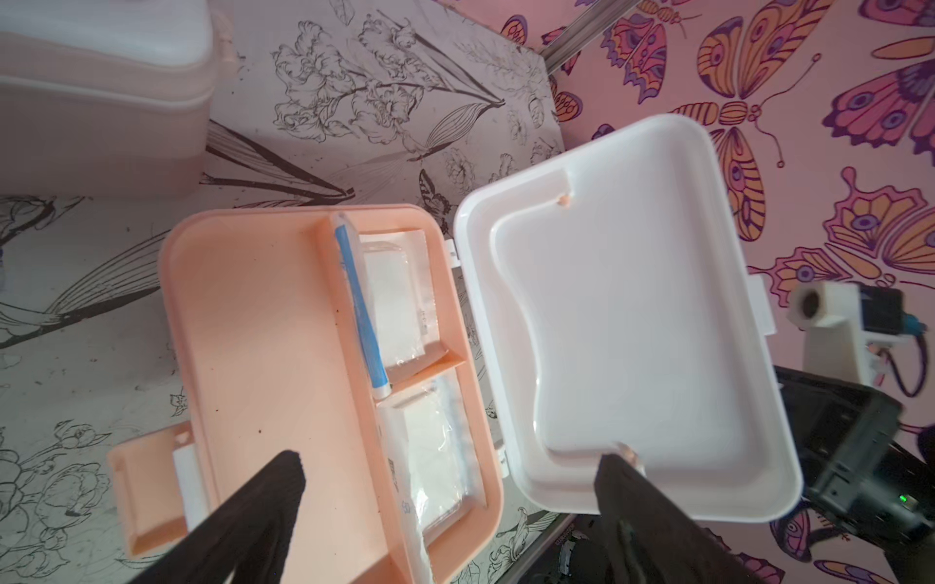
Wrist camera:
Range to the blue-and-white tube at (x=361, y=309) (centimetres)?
~18.1 centimeters
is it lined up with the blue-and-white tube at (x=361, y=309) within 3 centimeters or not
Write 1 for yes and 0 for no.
0
